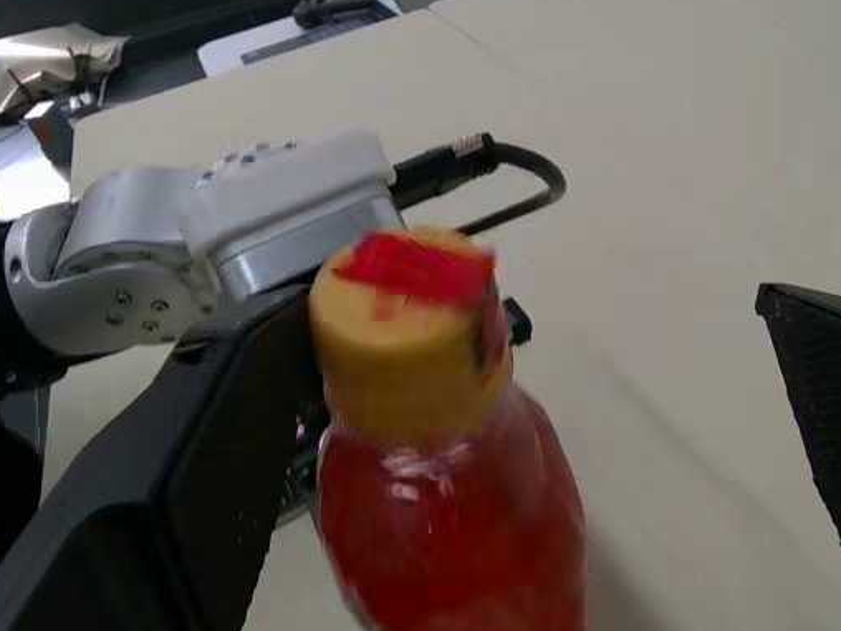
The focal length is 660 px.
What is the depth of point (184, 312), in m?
0.23
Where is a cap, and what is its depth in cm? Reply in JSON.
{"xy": [401, 318], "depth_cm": 9.0}
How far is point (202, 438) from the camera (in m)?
0.07
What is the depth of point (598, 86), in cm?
53.3
